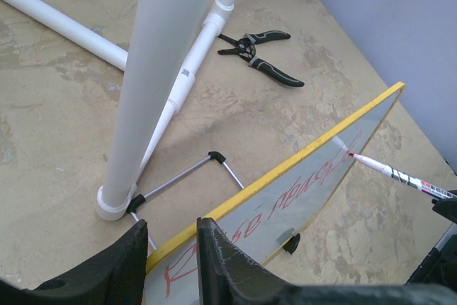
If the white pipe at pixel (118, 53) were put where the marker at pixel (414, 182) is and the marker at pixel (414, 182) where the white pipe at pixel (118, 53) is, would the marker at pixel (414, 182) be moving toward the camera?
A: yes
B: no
B
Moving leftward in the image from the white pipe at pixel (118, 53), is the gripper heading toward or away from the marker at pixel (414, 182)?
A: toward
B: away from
B
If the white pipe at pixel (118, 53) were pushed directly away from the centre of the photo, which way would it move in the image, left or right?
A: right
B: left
B
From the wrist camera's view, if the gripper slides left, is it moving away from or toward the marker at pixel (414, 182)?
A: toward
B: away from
B
